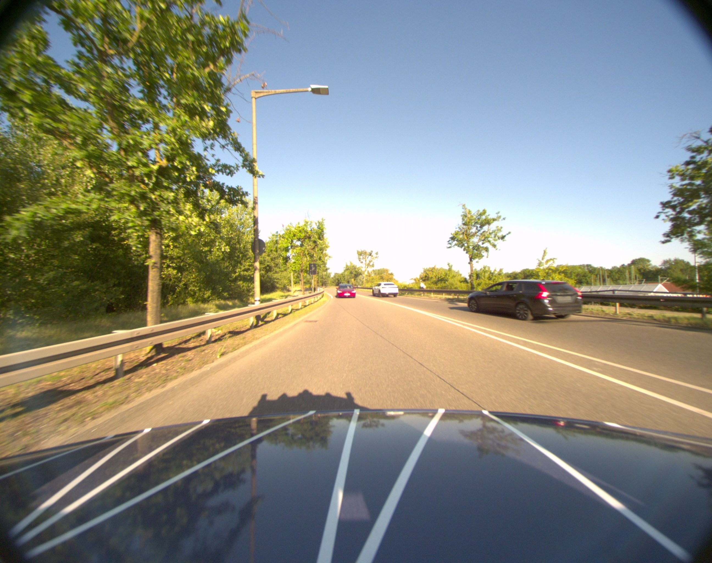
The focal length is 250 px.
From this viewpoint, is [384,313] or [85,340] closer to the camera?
[85,340]

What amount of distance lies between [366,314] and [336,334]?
507cm

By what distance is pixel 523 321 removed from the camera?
973cm

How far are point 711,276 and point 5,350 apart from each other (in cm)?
2239

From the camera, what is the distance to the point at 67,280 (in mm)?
8114

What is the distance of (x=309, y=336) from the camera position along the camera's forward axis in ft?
25.8

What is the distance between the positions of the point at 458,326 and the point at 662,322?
5.83 meters

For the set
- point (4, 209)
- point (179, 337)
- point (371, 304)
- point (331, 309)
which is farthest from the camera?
point (371, 304)

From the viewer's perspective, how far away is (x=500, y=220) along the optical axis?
663 inches

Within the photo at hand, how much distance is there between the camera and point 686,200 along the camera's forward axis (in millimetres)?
7696

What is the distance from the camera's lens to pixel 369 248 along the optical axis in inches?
2027

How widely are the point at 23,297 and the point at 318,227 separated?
12.0 metres

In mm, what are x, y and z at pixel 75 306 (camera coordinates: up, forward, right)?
(-712, 8173, -9220)

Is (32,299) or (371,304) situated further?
(371,304)

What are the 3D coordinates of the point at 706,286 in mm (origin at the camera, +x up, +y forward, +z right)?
(-88, 9799, 13698)

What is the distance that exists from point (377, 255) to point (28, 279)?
4912 centimetres

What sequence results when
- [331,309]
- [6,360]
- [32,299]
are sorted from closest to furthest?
[6,360] < [32,299] < [331,309]

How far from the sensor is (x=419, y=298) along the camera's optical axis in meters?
23.5

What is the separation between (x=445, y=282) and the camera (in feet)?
102

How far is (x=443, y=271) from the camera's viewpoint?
1328 inches

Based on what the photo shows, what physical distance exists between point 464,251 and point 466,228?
214cm

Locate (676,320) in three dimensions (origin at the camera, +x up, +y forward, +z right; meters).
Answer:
(-1.20, 8.31, 10.61)

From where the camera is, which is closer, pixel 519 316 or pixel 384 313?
pixel 519 316
